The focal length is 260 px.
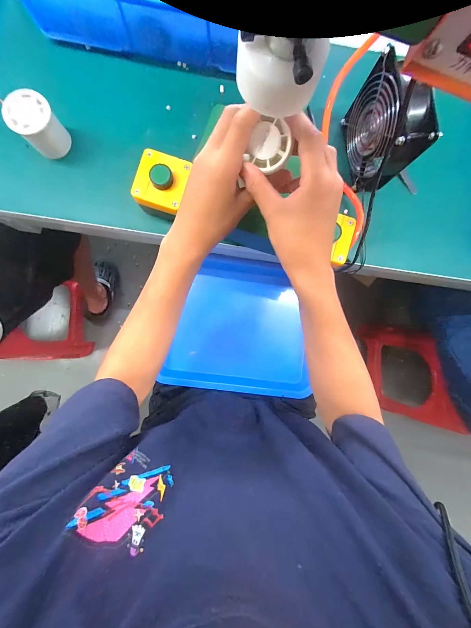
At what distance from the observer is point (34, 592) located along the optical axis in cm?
15.4

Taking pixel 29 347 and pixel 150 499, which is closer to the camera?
pixel 150 499

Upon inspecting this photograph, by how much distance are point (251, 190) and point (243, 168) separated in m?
0.021

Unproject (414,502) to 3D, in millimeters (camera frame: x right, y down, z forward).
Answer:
(170, 178, 245)

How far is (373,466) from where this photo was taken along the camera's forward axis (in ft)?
0.913

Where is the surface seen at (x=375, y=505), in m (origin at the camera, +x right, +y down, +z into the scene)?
(0.129, 0.177, 0.238)

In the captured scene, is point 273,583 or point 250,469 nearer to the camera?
point 273,583

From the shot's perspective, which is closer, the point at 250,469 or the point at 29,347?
the point at 250,469

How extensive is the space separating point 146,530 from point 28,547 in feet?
0.274

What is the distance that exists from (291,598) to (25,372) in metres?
1.267

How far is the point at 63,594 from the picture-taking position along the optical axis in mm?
161

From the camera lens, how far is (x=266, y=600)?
0.567ft

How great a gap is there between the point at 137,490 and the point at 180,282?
0.703 ft

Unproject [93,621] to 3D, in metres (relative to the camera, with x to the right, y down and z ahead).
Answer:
(-0.085, 0.183, 0.153)

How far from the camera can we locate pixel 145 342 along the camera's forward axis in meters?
0.333

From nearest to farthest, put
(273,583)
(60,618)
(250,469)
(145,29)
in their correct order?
(60,618)
(273,583)
(250,469)
(145,29)

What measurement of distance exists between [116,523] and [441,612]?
234 mm

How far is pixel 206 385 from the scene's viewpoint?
0.525 meters

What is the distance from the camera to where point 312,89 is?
7.77 inches

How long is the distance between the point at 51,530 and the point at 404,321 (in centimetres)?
92.5

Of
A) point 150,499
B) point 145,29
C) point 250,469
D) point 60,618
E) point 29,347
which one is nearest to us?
point 60,618

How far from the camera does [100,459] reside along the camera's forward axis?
0.836ft

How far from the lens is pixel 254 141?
0.248 meters
